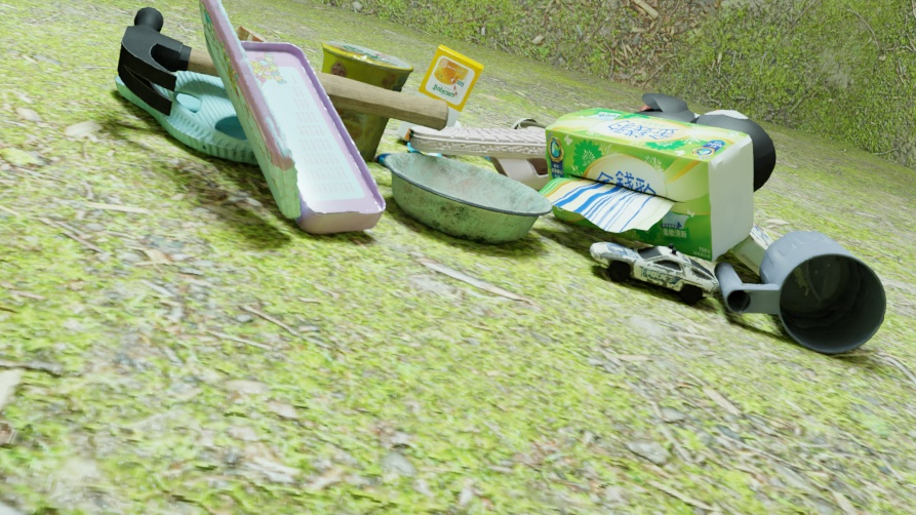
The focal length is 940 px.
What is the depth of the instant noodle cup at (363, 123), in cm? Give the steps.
Edges: (368, 48), (368, 161)
True span ≈ 11.9 cm
Span in pixels = 161 - 48 = 113 px
Distance = focal length × true span / span in pixels = 940 × 11.9 / 113 = 99.0 cm
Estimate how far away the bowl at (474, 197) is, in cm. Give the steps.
Edges: (377, 157), (550, 210)
True span ≈ 16.4 cm
Span in pixels = √((550 - 377)² + (210 - 157)²) = 181 px
Distance = focal length × true span / span in pixels = 940 × 16.4 / 181 = 85.2 cm
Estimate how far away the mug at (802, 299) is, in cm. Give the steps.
Edges: (718, 262), (873, 335)
True span ≈ 14.8 cm
Span in pixels = √((873 - 718)² + (335 - 262)²) = 171 px
Distance = focal length × true span / span in pixels = 940 × 14.8 / 171 = 81.4 cm
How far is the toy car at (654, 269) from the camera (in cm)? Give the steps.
Edges: (589, 248), (718, 287)
True span ≈ 11.6 cm
Span in pixels = √((718 - 589)² + (287 - 248)²) = 135 px
Distance = focal length × true span / span in pixels = 940 × 11.6 / 135 = 80.8 cm
